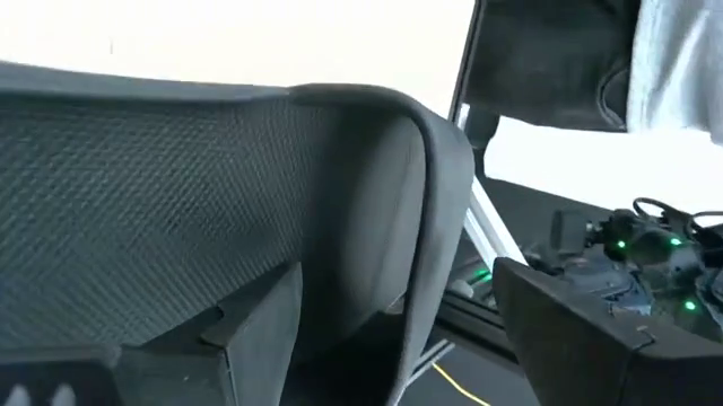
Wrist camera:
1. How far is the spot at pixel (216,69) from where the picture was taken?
about 0.118 m
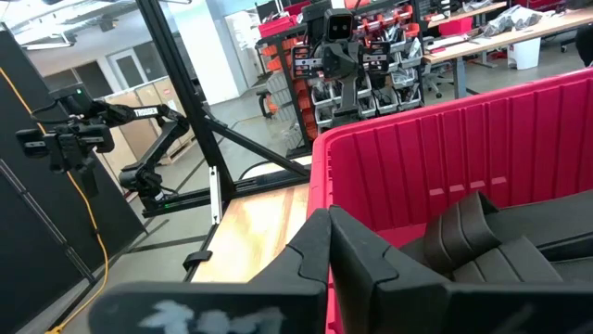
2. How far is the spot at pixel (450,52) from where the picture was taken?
about 2.135 m
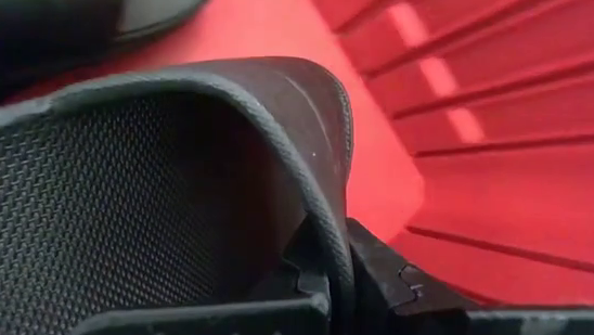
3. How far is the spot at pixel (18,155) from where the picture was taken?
about 0.090 m
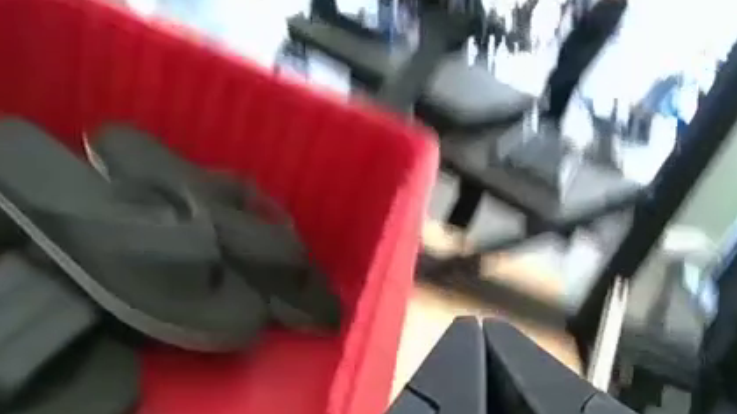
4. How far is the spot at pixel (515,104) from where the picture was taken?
about 1.204 m
